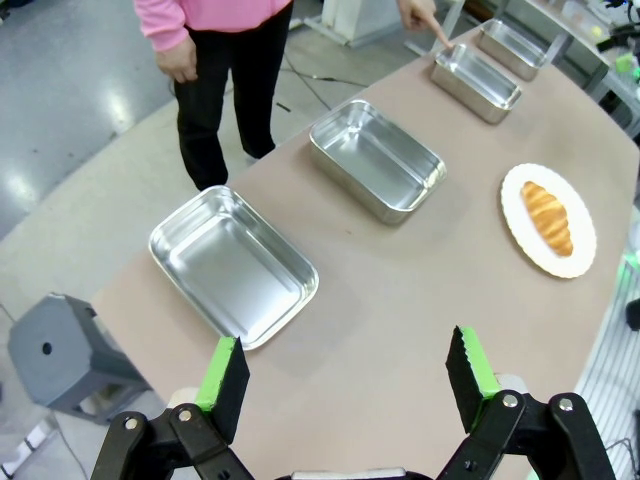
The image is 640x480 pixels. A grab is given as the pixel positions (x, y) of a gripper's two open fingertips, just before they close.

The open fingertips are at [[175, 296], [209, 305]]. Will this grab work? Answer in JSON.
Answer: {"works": false, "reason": "slips"}

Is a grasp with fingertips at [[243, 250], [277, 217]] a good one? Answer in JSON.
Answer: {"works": true}

